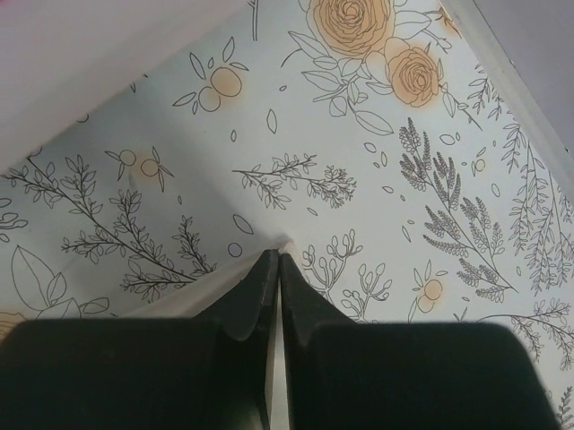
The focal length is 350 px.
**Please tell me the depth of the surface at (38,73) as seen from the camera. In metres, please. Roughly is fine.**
About 0.12 metres.

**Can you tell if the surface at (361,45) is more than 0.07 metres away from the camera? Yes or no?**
Yes.

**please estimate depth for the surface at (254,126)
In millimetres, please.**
About 148 millimetres.

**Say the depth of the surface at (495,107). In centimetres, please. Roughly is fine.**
About 18 centimetres.

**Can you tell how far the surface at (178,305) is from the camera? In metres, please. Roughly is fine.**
About 0.15 metres.

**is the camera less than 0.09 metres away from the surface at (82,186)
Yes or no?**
No.

